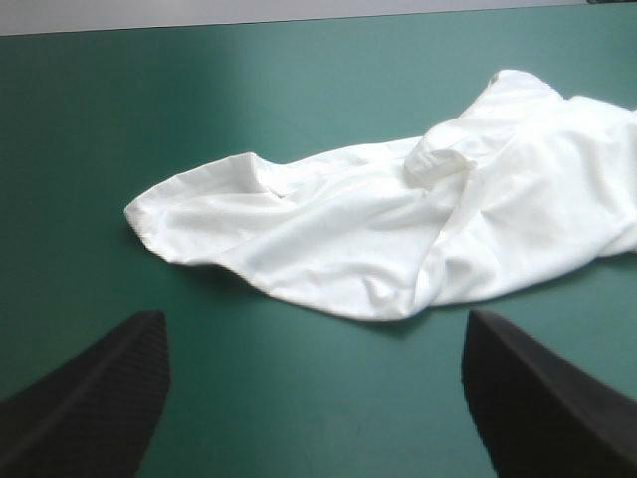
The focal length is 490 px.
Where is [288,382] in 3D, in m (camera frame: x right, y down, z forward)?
(-0.016, 0.103, 0.301)

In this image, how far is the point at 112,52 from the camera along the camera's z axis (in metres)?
0.584

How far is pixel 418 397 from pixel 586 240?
0.581 ft

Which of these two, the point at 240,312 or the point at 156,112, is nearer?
the point at 240,312

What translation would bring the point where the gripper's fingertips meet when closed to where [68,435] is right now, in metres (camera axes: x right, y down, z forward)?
(-0.039, 0.002, -0.045)

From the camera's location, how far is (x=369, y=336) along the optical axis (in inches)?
12.76

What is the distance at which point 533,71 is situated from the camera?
55.9 cm

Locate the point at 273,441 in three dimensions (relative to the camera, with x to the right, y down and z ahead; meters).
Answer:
(-0.023, 0.128, 0.278)

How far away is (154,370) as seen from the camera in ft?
0.361

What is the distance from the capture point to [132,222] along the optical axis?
0.376 meters

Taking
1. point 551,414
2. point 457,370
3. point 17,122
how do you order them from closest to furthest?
point 551,414 → point 457,370 → point 17,122

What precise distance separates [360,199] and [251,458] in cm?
19.6

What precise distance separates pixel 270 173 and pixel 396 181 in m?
0.106

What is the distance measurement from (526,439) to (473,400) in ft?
0.077

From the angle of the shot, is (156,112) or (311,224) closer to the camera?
(311,224)

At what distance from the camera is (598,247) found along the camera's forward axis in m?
0.360

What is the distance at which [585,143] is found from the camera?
408 mm

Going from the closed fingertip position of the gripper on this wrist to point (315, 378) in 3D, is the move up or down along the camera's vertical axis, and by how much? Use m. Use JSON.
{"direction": "down", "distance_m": 0.070}

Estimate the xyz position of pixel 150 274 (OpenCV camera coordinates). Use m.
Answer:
(-0.118, 0.043, 0.357)

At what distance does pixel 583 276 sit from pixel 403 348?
150 millimetres

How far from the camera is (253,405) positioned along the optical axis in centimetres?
29.2

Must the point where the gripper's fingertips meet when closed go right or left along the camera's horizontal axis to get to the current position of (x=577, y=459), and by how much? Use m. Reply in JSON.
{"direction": "right", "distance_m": 0.037}

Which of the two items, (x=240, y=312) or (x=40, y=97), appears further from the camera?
(x=40, y=97)

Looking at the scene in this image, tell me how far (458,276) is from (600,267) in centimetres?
11.2

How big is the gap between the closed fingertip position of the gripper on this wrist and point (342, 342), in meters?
0.208

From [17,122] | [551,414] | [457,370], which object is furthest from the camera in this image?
[17,122]

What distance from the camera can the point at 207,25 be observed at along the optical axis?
0.636 m
